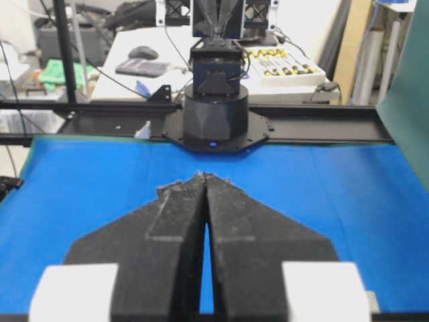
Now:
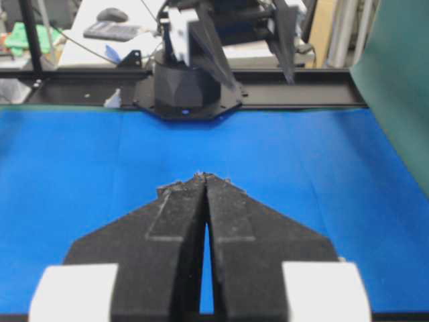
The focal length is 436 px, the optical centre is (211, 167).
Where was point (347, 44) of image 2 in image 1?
[371, 84]
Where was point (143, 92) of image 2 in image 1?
[172, 125]
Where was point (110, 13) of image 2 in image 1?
[141, 50]
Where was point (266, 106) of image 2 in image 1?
[292, 140]
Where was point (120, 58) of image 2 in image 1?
[151, 92]
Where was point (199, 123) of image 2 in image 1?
[226, 155]
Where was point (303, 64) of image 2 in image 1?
[328, 101]
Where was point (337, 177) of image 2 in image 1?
[364, 211]
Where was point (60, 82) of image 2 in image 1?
[93, 114]
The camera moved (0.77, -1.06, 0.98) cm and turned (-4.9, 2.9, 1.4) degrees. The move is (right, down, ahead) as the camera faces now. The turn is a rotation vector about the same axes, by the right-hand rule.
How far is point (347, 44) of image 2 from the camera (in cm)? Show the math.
In image 1: (371, 84)
Lens distortion: small
Corrected for the turn = (371, 84) rotated by (4.9, -2.9, -1.4) degrees = (347, 43)
Parallax in y = 43 − 44 = -1 px, too small to triangulate
Depth ≈ 297.6 cm
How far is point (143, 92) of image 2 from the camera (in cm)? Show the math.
In image 1: (172, 125)
Lens distortion: small
Corrected for the turn = (172, 125) rotated by (4.9, -2.9, -1.4) degrees = (148, 88)
Parallax in x = 148 − 143 = 5 px, too small to triangulate
Depth ≈ 83.1 cm
